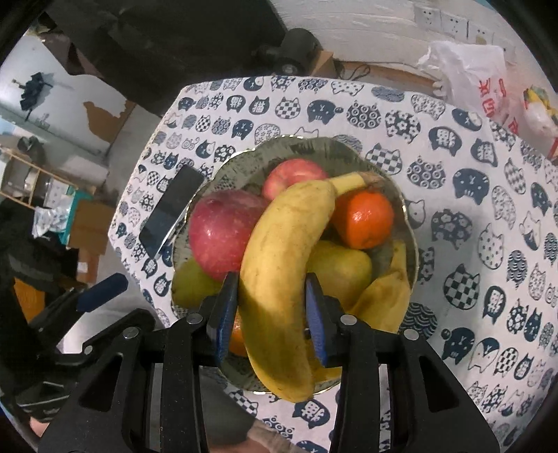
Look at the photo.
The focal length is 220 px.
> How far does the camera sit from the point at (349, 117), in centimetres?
21.6 cm
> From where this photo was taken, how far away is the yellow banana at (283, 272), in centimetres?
10.1 cm
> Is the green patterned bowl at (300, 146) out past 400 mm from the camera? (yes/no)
No
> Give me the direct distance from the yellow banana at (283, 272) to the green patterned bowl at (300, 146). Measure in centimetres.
14.5 cm
